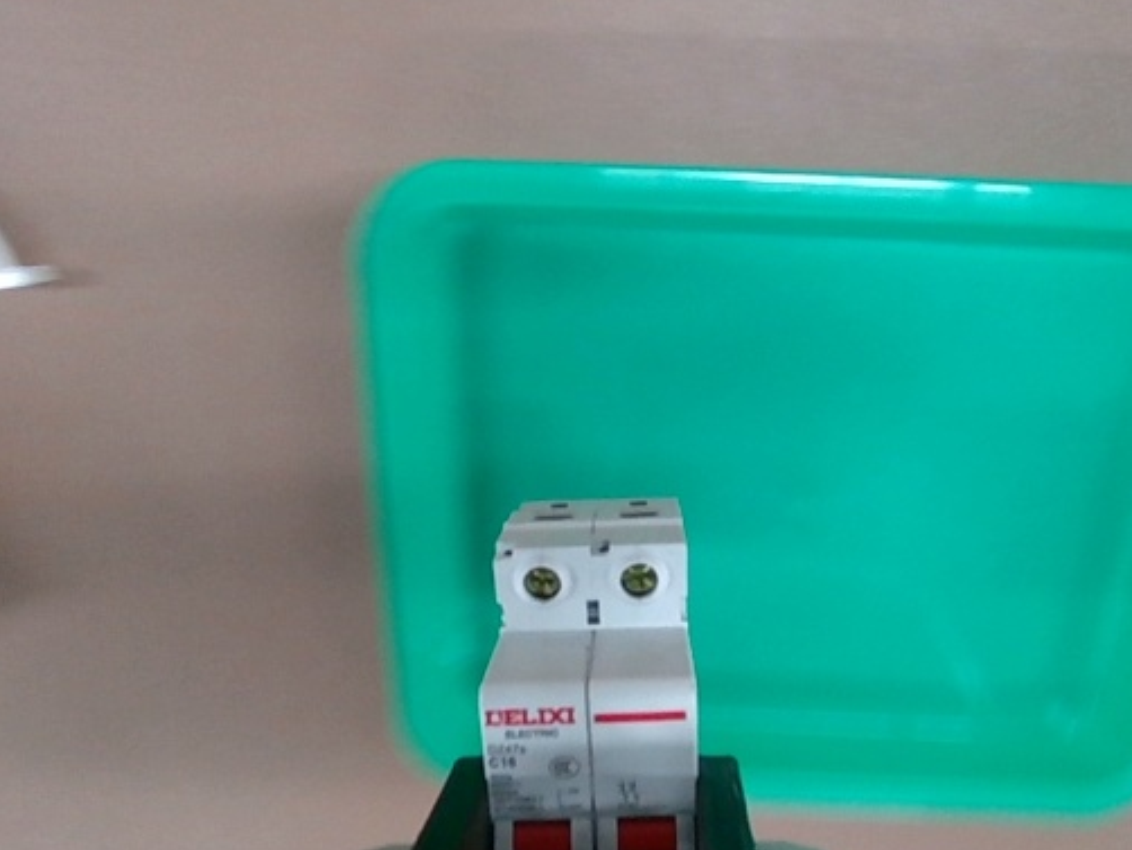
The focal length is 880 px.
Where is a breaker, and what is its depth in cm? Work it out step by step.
Location: (589, 688)
Edge pixels: (483, 722), (695, 714)
Size in the image = sqrt((695 - 483)**2 + (722 - 714)**2) = 212 px
Physical size ~ 3.6 cm
Depth = focal length * physical size / size in the image = 880 * 3.6 / 212 = 14.9 cm
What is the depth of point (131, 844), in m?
0.447
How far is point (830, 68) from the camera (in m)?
0.299
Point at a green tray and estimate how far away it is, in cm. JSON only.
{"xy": [959, 422], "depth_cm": 34.4}
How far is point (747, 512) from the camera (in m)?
0.363
